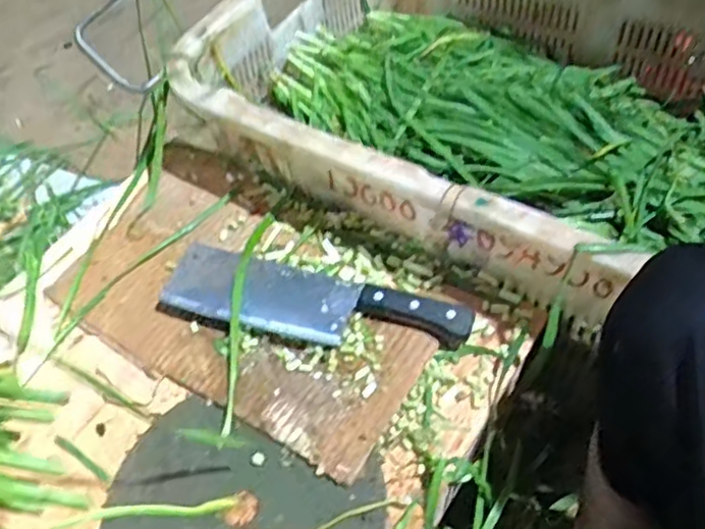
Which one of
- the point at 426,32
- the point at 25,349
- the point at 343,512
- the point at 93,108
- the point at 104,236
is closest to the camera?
the point at 343,512

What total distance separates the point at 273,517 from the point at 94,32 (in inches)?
41.09

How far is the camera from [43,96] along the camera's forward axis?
46.27 inches

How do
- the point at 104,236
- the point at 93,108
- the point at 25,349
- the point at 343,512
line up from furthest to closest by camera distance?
1. the point at 93,108
2. the point at 104,236
3. the point at 25,349
4. the point at 343,512

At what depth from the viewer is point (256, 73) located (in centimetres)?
77.3

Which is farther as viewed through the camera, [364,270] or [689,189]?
[689,189]

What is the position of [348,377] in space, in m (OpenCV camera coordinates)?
(-0.003, 0.093, 0.537)

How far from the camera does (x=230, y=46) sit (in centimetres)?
71.5

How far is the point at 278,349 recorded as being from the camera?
1.831ft

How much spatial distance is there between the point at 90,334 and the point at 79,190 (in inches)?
19.53

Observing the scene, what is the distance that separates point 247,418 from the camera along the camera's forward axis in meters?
0.53

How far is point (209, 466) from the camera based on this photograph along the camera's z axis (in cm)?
51.0

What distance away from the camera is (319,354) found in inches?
21.64

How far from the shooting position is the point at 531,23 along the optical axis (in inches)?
33.52

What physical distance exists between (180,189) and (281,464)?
316mm

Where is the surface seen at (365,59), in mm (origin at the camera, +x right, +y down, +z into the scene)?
(14, -226, 729)

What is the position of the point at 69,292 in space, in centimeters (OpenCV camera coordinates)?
(-26.6, 2.6, 62.1)

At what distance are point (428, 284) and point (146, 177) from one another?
33.0cm

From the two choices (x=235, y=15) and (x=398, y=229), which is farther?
(x=235, y=15)

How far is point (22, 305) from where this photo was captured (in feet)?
2.05

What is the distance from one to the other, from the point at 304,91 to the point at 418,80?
13.1 cm

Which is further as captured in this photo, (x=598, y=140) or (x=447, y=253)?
(x=598, y=140)

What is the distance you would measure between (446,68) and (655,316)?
1.500ft
